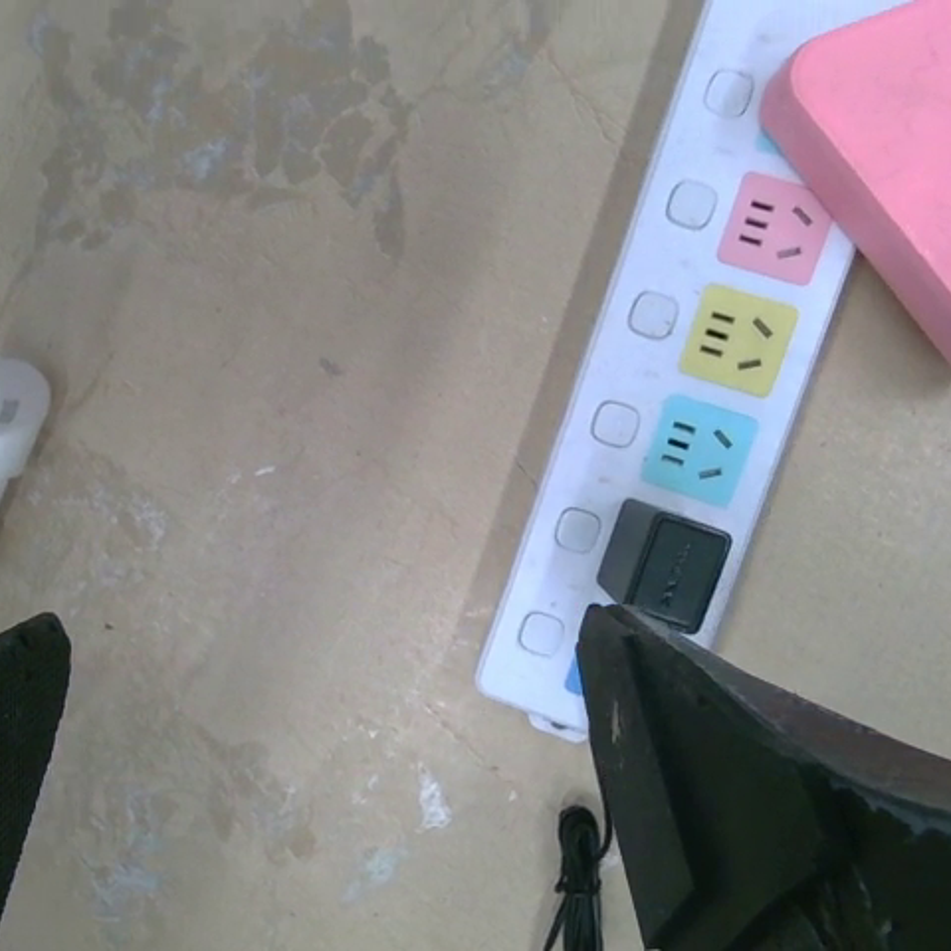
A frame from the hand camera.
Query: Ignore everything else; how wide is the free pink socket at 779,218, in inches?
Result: 1.3 in
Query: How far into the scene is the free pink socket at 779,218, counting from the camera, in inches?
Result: 11.9 in
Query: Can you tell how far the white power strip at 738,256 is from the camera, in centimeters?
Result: 30.6 cm
